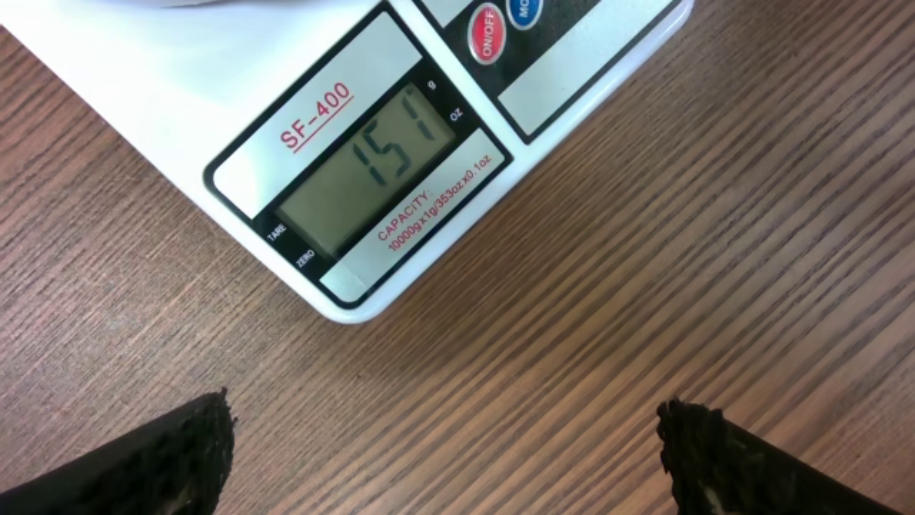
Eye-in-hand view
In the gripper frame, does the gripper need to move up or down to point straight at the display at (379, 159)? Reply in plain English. It's up in the gripper's frame.
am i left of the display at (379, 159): No.
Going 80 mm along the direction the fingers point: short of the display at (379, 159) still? No.
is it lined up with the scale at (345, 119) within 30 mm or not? No.
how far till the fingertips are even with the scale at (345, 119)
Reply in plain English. 58 mm along the approach axis.
